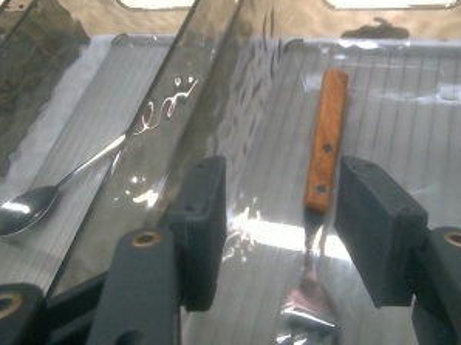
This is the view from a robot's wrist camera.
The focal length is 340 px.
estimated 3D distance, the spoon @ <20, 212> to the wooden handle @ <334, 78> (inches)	9.8
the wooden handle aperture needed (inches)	0.6
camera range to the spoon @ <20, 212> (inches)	9.8
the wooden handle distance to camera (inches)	9.1
